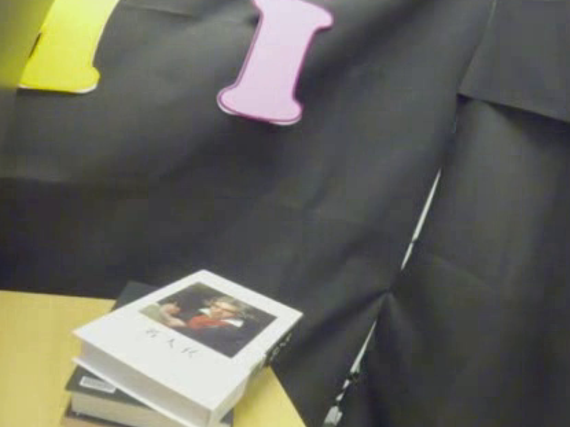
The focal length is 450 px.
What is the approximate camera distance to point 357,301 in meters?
0.913

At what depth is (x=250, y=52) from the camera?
2.230ft

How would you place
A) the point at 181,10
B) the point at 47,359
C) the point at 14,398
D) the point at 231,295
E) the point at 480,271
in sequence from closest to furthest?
the point at 14,398 → the point at 47,359 → the point at 231,295 → the point at 181,10 → the point at 480,271

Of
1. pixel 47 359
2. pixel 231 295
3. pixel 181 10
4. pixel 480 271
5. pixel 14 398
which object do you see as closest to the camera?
pixel 14 398

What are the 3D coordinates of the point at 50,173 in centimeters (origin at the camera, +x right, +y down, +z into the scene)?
(-33.1, -8.5, 57.6)

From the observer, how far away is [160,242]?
0.685 m

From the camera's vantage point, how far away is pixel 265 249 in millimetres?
777

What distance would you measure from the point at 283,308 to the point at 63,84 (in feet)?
1.554

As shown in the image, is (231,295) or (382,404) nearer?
(231,295)

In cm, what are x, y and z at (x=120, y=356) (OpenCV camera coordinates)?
(-13.8, 12.5, 32.8)

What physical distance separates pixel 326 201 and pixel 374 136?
17.0cm

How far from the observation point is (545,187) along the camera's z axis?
2.409ft

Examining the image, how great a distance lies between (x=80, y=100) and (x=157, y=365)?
0.458 m

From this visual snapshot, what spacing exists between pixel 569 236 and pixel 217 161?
620mm

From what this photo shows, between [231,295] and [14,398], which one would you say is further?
[231,295]

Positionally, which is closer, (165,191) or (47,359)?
(47,359)

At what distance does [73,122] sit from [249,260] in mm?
395

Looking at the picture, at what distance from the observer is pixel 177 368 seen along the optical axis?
338 mm

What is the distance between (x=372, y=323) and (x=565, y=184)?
1.799 ft

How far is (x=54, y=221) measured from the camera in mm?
595

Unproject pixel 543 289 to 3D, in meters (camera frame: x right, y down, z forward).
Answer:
(0.469, 0.129, 0.702)

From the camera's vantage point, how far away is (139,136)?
2.064 ft

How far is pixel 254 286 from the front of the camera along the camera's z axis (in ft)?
2.577
